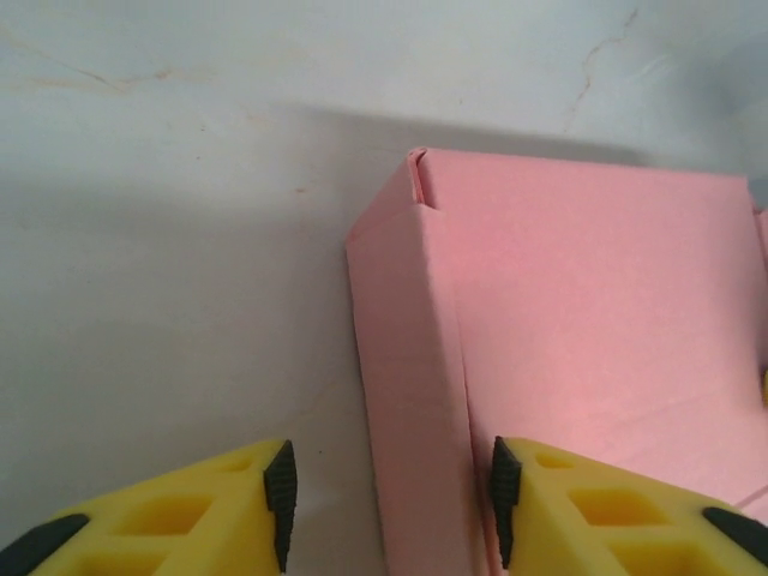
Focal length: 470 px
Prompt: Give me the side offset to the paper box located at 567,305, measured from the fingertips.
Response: right by 4.2 centimeters

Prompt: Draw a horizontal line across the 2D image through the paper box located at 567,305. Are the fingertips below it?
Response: yes

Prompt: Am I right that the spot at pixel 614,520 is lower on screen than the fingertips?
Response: yes

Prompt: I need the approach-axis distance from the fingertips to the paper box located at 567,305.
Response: 3.1 centimeters

